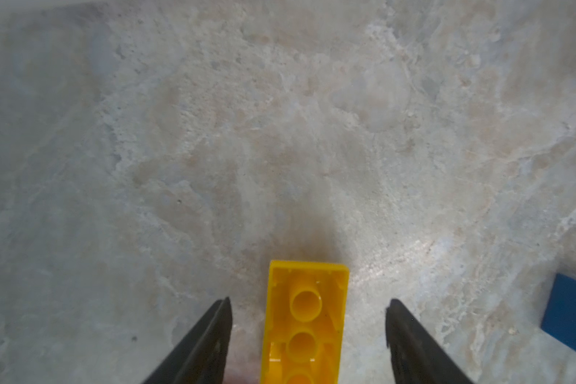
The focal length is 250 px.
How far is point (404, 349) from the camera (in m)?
0.08
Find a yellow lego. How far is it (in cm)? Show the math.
Position in the image: (307, 287)
Endpoints: (265, 321), (343, 328)
Span in the image = √((343 − 265)² + (328 − 321)²) = 78 px
Physical span ≈ 3.2 cm
Distance = focal length × physical span ÷ span in the image = 250 × 3.2 ÷ 78 = 10.3 cm
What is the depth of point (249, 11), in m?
0.11
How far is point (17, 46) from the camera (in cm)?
10.0
